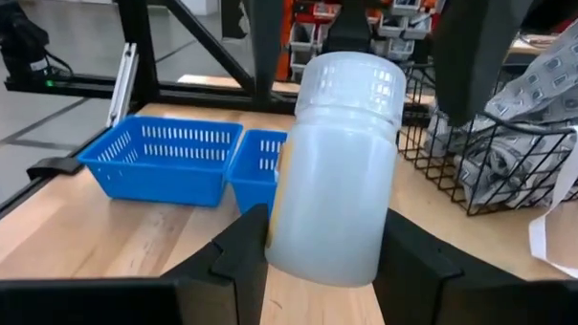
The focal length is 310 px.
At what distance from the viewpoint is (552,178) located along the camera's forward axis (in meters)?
0.324

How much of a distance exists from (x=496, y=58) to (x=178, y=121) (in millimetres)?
370

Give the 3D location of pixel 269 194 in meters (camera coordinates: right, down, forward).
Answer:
(-0.019, 0.031, 0.300)

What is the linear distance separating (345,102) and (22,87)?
2.401 ft

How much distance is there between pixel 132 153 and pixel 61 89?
1.083ft

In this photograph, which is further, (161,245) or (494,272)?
(161,245)

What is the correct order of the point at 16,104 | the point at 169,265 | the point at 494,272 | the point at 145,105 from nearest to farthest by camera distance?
the point at 494,272
the point at 169,265
the point at 145,105
the point at 16,104

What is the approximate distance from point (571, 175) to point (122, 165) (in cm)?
42.4

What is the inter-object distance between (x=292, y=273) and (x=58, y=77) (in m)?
0.718

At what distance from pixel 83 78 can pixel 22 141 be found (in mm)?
1982

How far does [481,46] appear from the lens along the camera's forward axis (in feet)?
0.294

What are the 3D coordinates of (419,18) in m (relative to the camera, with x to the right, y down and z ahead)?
(0.785, -0.866, 1.866)

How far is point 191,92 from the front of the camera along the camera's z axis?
0.599 m

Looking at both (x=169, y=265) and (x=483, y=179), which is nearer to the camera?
(x=169, y=265)

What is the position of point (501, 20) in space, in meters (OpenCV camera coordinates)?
(0.062, -0.041, 0.090)

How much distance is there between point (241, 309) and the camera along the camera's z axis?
65 millimetres

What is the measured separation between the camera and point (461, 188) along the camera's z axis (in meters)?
0.401

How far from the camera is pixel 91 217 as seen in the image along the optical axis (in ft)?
1.035

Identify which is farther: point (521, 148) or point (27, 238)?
point (521, 148)

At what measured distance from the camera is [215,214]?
0.333 m

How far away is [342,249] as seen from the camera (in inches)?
3.11

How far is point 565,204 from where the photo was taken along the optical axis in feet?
1.277

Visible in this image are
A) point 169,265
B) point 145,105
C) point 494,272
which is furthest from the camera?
point 145,105
